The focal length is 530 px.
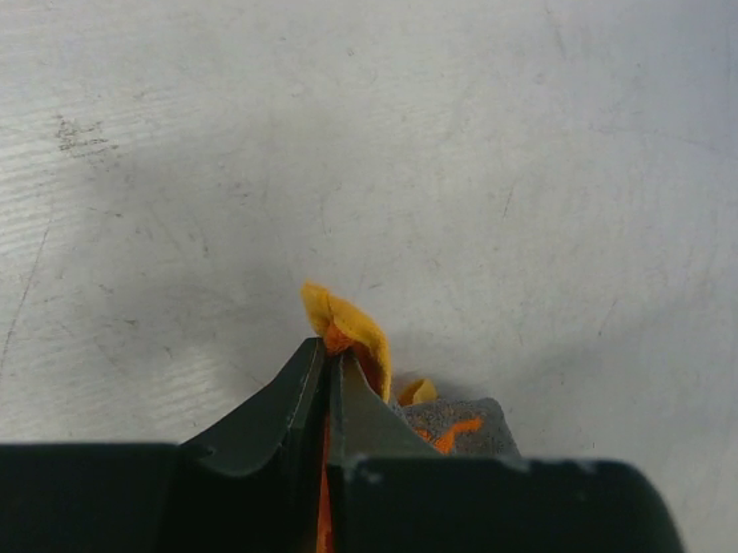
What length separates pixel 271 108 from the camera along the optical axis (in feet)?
0.664

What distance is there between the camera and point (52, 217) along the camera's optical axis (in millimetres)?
174

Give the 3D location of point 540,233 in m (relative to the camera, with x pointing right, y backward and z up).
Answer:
(0.087, -0.270, 0.022)

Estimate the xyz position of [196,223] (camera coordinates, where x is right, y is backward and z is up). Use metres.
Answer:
(-0.065, -0.196, 0.020)

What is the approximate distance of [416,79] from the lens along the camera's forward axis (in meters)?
0.228

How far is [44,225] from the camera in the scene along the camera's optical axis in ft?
0.570

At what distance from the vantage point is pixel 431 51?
0.751 ft

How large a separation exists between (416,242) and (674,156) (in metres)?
0.174

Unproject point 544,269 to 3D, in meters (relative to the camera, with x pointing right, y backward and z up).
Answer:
(0.090, -0.274, 0.004)

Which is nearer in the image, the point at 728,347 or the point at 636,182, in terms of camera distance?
the point at 636,182

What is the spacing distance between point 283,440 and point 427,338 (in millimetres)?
175

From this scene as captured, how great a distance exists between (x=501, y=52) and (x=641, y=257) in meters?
0.145

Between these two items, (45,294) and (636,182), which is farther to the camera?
(636,182)

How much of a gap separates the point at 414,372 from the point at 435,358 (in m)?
0.013

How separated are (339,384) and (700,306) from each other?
313 millimetres

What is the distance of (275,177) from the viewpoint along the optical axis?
0.207 meters

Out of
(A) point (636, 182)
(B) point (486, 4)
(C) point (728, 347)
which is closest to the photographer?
(B) point (486, 4)

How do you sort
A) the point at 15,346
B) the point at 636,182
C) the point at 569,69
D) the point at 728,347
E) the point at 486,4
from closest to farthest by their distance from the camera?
the point at 15,346
the point at 486,4
the point at 569,69
the point at 636,182
the point at 728,347

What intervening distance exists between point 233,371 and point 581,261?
0.626 feet

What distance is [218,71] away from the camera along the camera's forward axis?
192mm

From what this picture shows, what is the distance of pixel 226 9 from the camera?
19.1 cm

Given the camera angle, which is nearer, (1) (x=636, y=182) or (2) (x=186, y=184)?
(2) (x=186, y=184)

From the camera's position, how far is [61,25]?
0.169 metres
